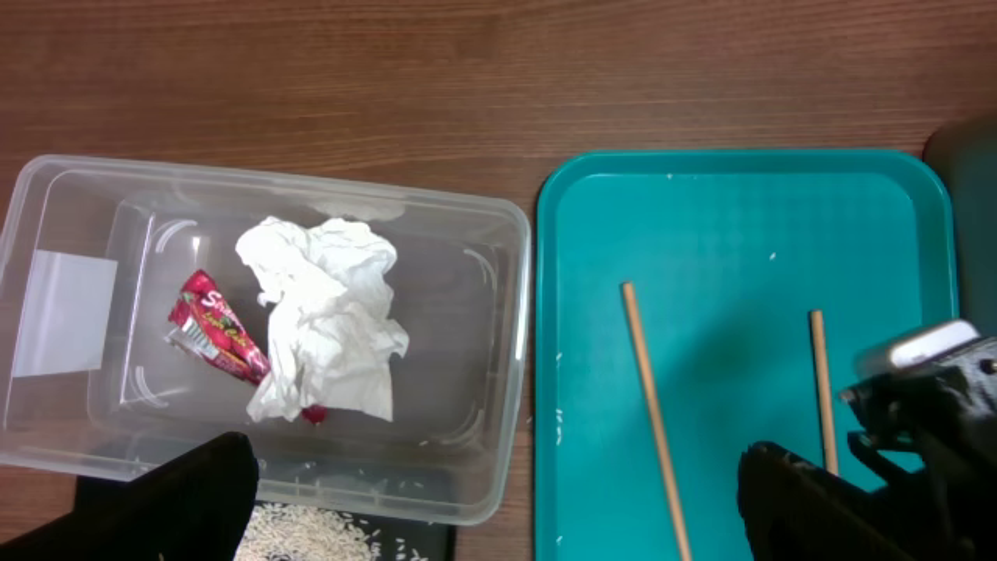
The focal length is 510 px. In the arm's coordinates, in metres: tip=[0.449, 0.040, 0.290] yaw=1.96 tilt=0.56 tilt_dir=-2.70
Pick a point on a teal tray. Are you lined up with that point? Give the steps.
Teal tray: at (767, 234)
Spot straight below the gripper: (507, 376)
Offset right in the picture ≈ 0.197 m
Offset up in the picture ≈ 0.103 m
Picture right, in the arm's axes = (cos(yaw), sin(yaw)) = (cos(1.96), sin(1.96)) = (-0.379, 0.925)
Picture up, in the arm's axes = (-sin(yaw), cos(yaw)) = (-0.925, -0.379)
Move = offset right × picture right + offset up × picture up = 0.197 × (-0.379, 0.925) + 0.103 × (-0.925, -0.379) = (-0.170, 0.143) m
Goal = tip + move = (0.449, 0.040) + (-0.170, 0.143) = (0.279, 0.183) m
Distance to move = √((-0.170)² + 0.143²) = 0.222 m
Lined up (within 0.02 m)? 0.222 ≥ 0.02, so no
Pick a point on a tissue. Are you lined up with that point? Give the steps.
Tissue: at (320, 265)
Spot straight below the gripper: (507, 376)
Offset right in the picture ≈ -0.131 m
Offset up in the picture ≈ 0.070 m
Picture right, in the arm's axes = (cos(yaw), sin(yaw)) = (cos(1.96), sin(1.96)) = (-0.379, 0.925)
Picture up, in the arm's axes = (-sin(yaw), cos(yaw)) = (-0.925, -0.379)
Move = offset right × picture right + offset up × picture up = -0.131 × (-0.379, 0.925) + 0.070 × (-0.925, -0.379) = (-0.015, -0.148) m
Goal = tip + move = (0.449, 0.040) + (-0.015, -0.148) = (0.434, -0.108) m
Distance to move = √((-0.015)² + (-0.148)²) = 0.149 m
Lined up (within 0.02 m)? 0.149 ≥ 0.02, so no
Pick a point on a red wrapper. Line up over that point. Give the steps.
Red wrapper: at (209, 335)
Spot straight below the gripper: (507, 376)
Offset right in the picture ≈ -0.210 m
Offset up in the picture ≈ 0.020 m
Picture right, in the arm's axes = (cos(yaw), sin(yaw)) = (cos(1.96), sin(1.96)) = (-0.379, 0.925)
Picture up, in the arm's axes = (-sin(yaw), cos(yaw)) = (-0.925, -0.379)
Move = offset right × picture right + offset up × picture up = -0.210 × (-0.379, 0.925) + 0.020 × (-0.925, -0.379) = (0.061, -0.202) m
Goal = tip + move = (0.449, 0.040) + (0.061, -0.202) = (0.510, -0.162) m
Distance to move = √(0.061² + (-0.202)²) = 0.211 m
Lined up before the move (within 0.02 m)? 0.211 ≥ 0.02, so no
